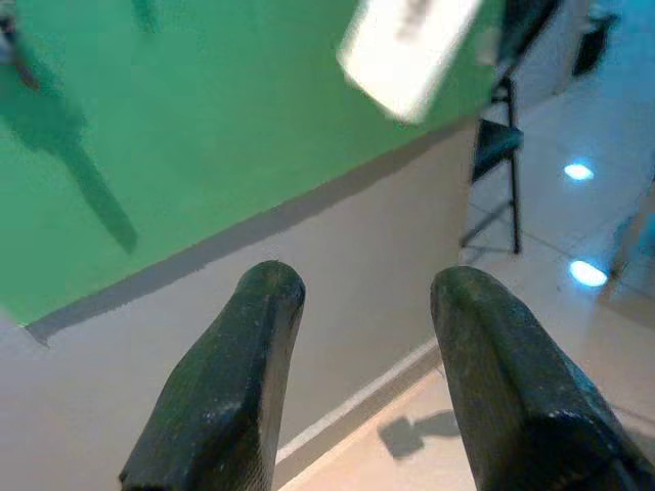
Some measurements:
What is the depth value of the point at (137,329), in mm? Approx. 407 millimeters.
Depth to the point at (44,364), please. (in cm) Approx. 36.8 centimeters.
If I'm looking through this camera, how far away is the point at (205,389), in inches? Approx. 2.3 inches.
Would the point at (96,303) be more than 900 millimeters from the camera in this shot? No.
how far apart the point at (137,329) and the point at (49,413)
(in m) Approx. 0.115 meters.
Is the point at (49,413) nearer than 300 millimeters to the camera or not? No.
